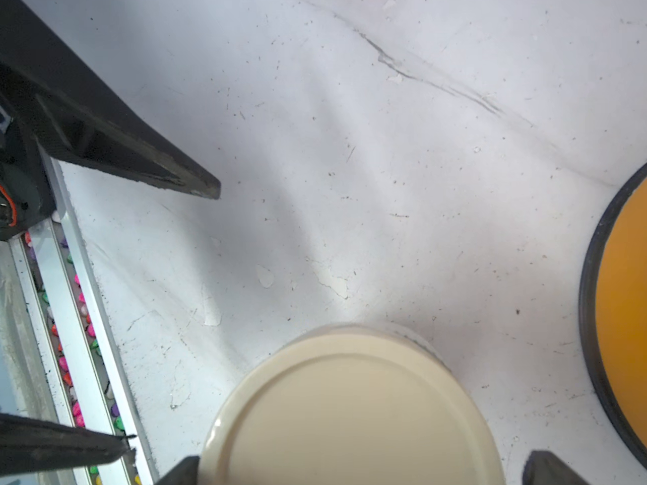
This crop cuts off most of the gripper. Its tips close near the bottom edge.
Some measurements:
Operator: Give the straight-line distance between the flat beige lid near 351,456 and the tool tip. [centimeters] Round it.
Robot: 1 centimeter
